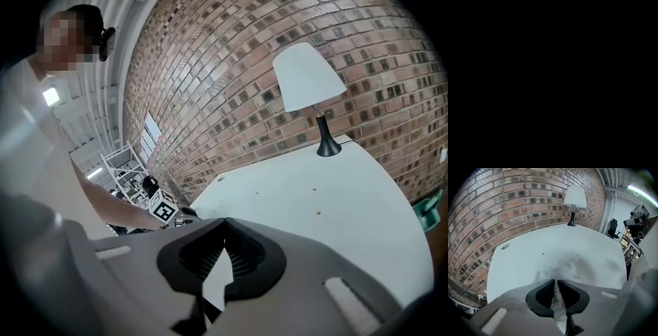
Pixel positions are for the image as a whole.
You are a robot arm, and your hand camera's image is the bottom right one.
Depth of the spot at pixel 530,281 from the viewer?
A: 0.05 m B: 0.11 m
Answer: B: 0.11 m
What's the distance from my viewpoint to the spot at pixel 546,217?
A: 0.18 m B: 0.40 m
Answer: B: 0.40 m
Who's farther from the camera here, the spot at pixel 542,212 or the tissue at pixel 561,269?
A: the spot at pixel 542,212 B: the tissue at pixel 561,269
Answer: A: the spot at pixel 542,212
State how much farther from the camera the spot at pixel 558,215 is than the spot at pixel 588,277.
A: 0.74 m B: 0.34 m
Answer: B: 0.34 m
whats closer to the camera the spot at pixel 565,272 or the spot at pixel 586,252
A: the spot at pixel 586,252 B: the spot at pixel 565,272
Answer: B: the spot at pixel 565,272
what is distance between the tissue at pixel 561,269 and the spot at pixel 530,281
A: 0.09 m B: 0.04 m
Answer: A: 0.09 m
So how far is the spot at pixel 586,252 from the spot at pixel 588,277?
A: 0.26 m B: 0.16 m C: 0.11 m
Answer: C: 0.11 m
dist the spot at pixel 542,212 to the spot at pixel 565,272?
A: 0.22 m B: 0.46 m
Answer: B: 0.46 m
